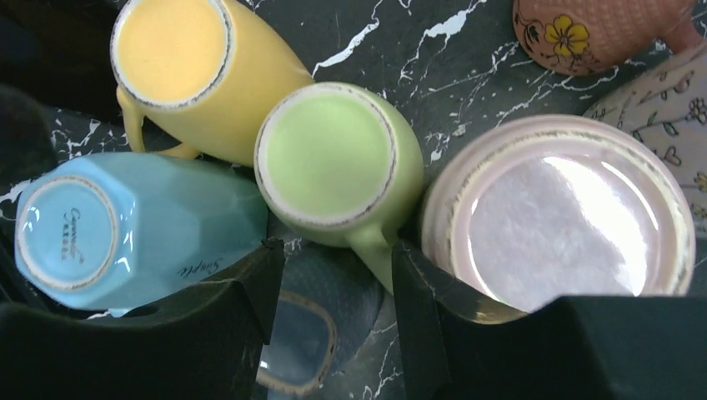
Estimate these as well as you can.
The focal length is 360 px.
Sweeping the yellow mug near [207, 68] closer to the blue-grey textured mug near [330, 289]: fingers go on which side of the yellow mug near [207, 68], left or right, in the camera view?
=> left
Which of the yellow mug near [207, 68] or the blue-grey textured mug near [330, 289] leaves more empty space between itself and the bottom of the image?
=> the yellow mug
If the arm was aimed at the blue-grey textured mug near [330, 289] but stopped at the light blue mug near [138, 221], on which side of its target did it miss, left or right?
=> left
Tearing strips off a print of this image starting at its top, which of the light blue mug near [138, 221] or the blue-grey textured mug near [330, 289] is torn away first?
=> the light blue mug
